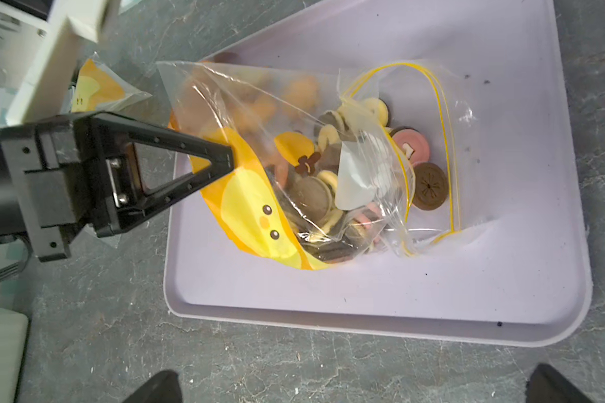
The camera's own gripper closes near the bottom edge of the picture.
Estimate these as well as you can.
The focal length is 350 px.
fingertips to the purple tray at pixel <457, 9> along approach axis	236 millimeters
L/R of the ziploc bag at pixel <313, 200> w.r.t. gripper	left
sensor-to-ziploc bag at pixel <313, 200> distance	225 millimeters
